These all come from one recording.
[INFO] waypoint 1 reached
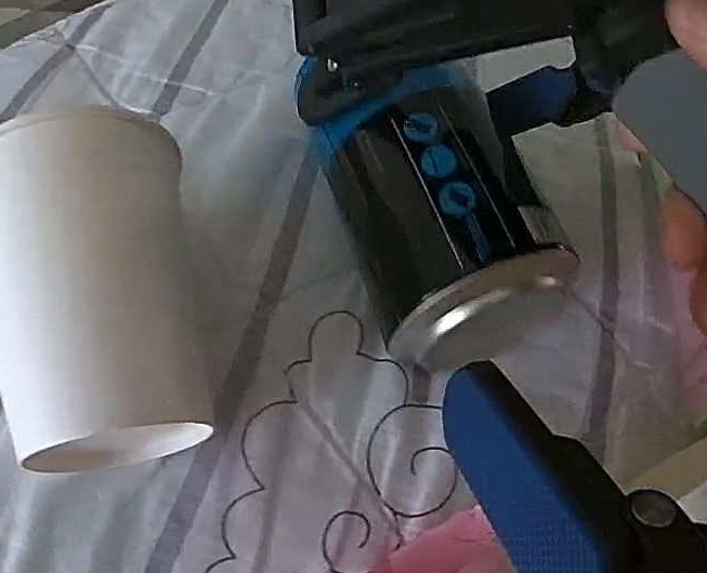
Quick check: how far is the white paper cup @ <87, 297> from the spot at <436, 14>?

As the crow flies, the white paper cup @ <87, 297> to the spot at <436, 14> is 10.4 centimeters.

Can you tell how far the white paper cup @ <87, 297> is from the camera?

Measured from the camera, the white paper cup @ <87, 297> is 15.0 centimeters away.

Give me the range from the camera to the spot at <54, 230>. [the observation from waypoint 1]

The distance between the lens and the spot at <54, 230> is 15.2 centimeters.

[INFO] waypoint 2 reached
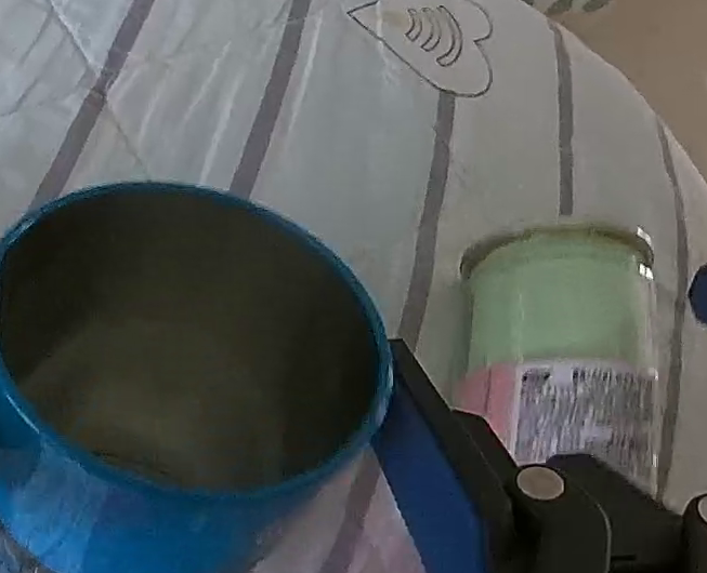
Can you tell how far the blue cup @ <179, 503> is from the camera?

The photo places the blue cup @ <179, 503> at a depth of 8.5 centimeters.

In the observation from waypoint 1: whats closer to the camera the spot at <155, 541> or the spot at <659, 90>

Comparing the spot at <155, 541> and the spot at <659, 90>, the smaller distance from the camera belongs to the spot at <659, 90>.

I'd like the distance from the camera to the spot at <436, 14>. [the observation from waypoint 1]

In camera coordinates, the spot at <436, 14> has a depth of 13.6 centimeters.

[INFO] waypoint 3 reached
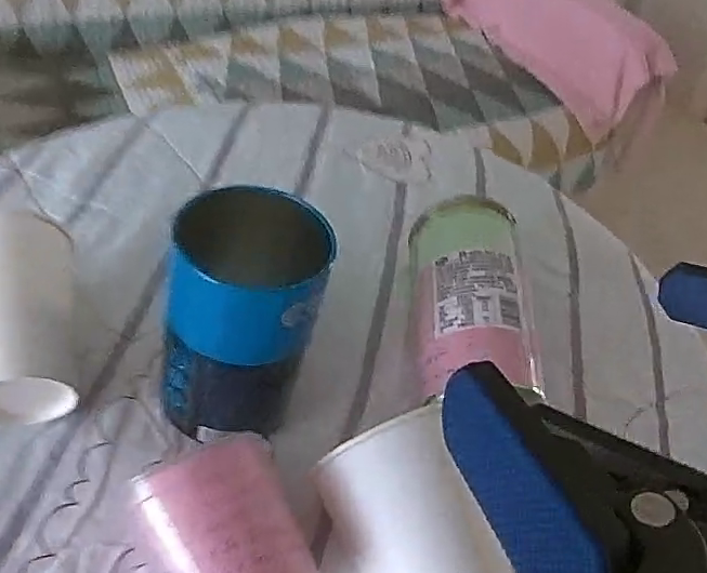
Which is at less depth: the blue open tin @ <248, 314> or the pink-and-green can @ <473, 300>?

Of the blue open tin @ <248, 314> and the pink-and-green can @ <473, 300>, the camera is closer to the blue open tin.

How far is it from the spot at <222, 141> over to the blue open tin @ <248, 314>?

The spot at <222, 141> and the blue open tin @ <248, 314> sit about 25.4 centimeters from each other.

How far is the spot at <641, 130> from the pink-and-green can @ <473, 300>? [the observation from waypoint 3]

The straight-line distance between the spot at <641, 130> and the pink-and-green can @ <473, 300> is 128.5 centimeters.

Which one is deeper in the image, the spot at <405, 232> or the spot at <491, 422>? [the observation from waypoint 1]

For the spot at <491, 422> versus the spot at <405, 232>, the deeper object is the spot at <405, 232>.

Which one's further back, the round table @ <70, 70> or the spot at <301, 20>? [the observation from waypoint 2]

Of the round table @ <70, 70> and the spot at <301, 20>, the camera is farther from the spot at <301, 20>.

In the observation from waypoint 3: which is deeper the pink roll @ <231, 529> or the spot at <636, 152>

Of the pink roll @ <231, 529> and the spot at <636, 152>, the one with the larger depth is the spot at <636, 152>.

